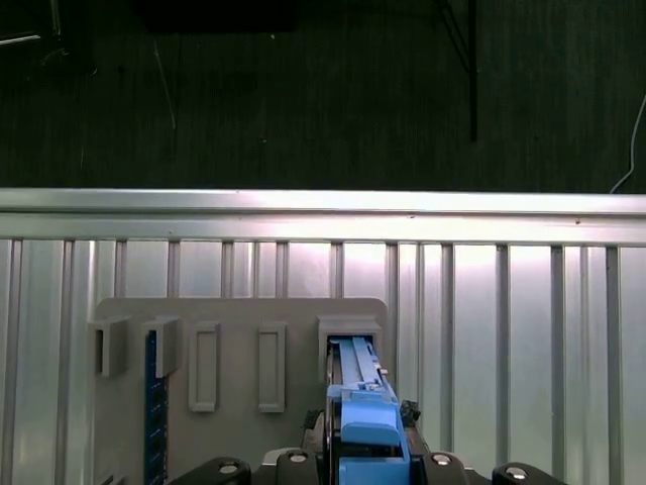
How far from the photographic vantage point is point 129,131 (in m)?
1.097

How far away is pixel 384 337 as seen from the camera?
27.9 centimetres

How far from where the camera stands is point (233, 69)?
3.571 ft

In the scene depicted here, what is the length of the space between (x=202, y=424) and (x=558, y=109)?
1.179 m

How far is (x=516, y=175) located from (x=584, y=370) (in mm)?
891

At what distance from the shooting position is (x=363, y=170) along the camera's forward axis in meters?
1.072

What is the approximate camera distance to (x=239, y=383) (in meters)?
0.273

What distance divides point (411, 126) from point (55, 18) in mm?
1019

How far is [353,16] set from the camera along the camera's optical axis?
3.545ft

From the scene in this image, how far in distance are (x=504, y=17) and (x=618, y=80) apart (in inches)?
13.94

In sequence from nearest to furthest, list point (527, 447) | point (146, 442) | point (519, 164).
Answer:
point (146, 442) < point (527, 447) < point (519, 164)

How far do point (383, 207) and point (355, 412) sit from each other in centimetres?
18.3

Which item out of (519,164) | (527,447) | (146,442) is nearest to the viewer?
(146,442)

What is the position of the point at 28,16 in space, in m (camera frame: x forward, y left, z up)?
(0.985, 0.732, 0.572)

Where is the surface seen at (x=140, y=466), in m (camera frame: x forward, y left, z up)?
(0.274, 0.126, -0.152)

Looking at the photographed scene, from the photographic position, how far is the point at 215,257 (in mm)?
286

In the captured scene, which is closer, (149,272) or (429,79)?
(149,272)

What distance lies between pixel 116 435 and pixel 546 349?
311 mm

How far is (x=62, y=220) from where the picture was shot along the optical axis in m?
0.286

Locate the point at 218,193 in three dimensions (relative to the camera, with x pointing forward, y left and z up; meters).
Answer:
(0.286, 0.075, 0.038)

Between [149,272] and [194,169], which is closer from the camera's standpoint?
[149,272]

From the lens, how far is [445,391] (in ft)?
0.936

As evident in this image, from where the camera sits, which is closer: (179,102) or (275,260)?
(275,260)
